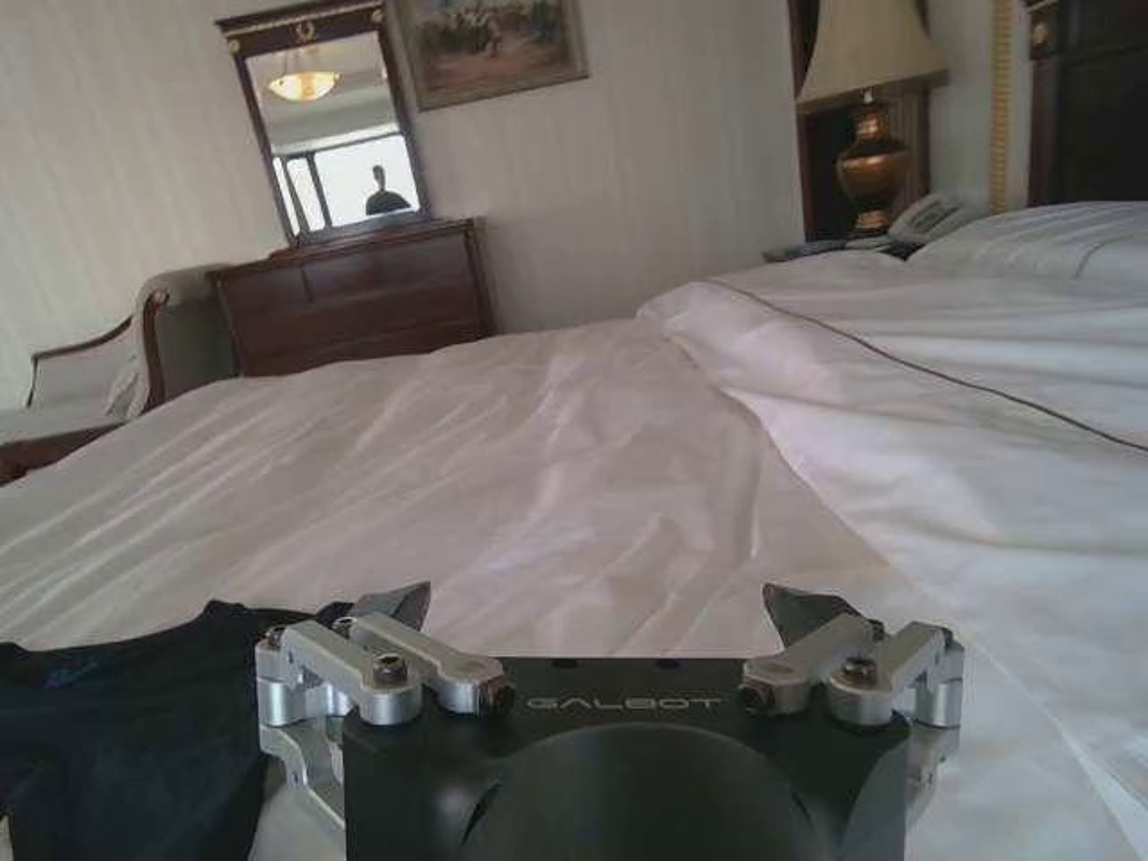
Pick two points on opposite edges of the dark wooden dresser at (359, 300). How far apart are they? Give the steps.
Physical size ≈ 112.5 cm
Opposite edges: (230, 326), (482, 276)
Size in pixels = √((482 − 230)² + (326 − 276)²) = 257 px
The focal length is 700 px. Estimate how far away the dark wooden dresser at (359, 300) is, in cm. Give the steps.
Distance = focal length × physical size ÷ size in pixels = 700 × 112.5 ÷ 257 = 306.4 cm
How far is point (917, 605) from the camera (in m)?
0.43
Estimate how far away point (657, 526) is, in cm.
60.1
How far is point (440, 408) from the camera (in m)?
1.08
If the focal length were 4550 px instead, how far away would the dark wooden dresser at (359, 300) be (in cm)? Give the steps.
Distance = focal length × physical size ÷ size in pixels = 4550 × 112.5 ÷ 257 = 1991.7 cm
